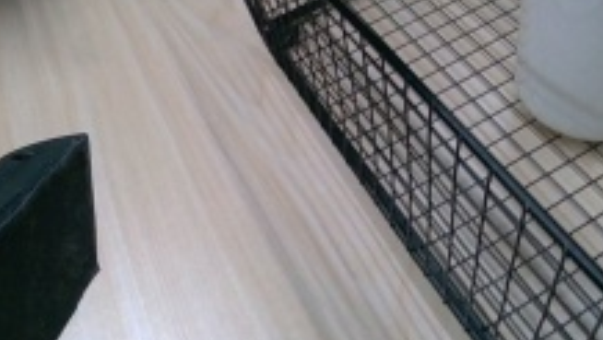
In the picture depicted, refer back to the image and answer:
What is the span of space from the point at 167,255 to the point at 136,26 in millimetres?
174

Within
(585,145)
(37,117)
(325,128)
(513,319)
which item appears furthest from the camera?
(37,117)

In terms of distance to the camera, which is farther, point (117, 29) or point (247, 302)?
point (117, 29)

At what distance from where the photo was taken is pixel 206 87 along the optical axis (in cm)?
33.5

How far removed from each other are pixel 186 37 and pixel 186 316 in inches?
7.11

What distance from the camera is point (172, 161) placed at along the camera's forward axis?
0.307m

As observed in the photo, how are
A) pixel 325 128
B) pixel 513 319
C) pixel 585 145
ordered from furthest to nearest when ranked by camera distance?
pixel 325 128
pixel 585 145
pixel 513 319

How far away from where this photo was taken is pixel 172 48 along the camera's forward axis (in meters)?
0.360

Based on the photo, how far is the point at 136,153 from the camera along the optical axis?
315 mm

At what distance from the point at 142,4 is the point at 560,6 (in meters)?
0.277

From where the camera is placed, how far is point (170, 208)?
0.951ft

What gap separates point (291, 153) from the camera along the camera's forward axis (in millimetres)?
297

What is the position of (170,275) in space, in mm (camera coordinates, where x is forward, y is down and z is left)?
(270, 46, 58)

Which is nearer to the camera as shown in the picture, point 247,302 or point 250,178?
point 247,302

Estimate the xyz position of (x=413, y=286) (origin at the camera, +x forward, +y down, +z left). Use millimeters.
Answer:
(246, 46, -45)

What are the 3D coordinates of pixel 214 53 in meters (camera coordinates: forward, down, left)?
(0.351, -0.069, 0.051)

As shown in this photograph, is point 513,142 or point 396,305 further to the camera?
point 513,142

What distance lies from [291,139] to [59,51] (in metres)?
0.180

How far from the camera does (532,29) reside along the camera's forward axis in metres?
0.230

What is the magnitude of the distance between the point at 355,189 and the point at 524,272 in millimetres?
80

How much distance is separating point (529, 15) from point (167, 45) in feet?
0.716

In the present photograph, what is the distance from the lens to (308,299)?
0.252 metres

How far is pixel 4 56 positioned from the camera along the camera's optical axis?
387 millimetres
